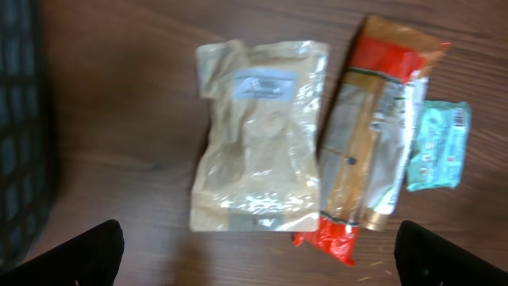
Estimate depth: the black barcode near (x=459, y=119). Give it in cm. 35.2 centimetres
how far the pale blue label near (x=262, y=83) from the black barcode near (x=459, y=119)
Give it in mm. 285 millimetres
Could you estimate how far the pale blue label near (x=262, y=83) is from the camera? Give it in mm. 279 millimetres
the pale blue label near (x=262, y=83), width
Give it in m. 0.033 metres
